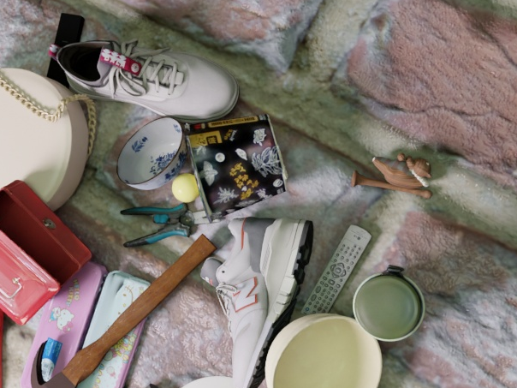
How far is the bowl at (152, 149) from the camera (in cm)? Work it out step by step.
Edge pixels: (153, 119), (153, 189)
Physical size parallel to the image plane: about 9.6 cm
Apparent size = 189 - 119 = 70 px
Focal length: about 790 px
Depth = focal length * physical size / apparent size = 790 * 9.6 / 70 = 108.3 cm
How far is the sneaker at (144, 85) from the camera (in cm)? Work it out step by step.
Edge pixels: (49, 53), (238, 100)
Physical size parallel to the image plane: about 26.4 cm
Apparent size = sqrt((238 - 49)^2 + (100 - 53)^2) = 195 px
Depth = focal length * physical size / apparent size = 790 * 26.4 / 195 = 107.0 cm
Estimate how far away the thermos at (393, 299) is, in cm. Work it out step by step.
Edge pixels: (366, 278), (411, 334)
Physical size parallel to the image plane: about 8.2 cm
Apparent size = sqrt((411 - 366)^2 + (334 - 278)^2) = 72 px
Depth = focal length * physical size / apparent size = 790 * 8.2 / 72 = 90.0 cm
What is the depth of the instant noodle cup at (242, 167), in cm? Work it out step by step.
Edge pixels: (201, 122), (224, 217)
Physical size parallel to the image plane: about 12.7 cm
Apparent size = sqrt((224 - 201)^2 + (217 - 122)^2) = 98 px
Depth = focal length * physical size / apparent size = 790 * 12.7 / 98 = 102.4 cm
